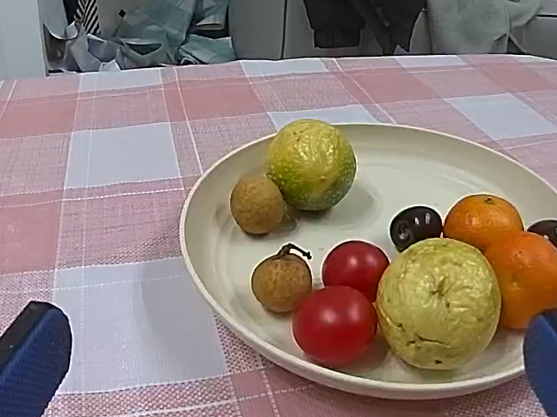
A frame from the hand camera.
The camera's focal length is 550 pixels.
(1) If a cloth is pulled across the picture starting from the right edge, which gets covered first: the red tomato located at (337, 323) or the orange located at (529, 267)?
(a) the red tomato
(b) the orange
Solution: b
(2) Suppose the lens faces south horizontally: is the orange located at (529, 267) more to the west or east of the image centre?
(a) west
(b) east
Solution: a
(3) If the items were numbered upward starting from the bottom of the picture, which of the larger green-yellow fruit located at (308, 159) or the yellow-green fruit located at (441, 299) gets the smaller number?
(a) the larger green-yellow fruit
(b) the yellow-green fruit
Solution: b
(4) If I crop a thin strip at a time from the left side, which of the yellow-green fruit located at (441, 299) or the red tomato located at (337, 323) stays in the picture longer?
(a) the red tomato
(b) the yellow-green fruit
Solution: b
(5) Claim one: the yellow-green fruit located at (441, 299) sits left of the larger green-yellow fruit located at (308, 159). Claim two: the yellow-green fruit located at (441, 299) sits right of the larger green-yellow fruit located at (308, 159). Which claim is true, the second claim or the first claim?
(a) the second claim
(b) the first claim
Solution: a
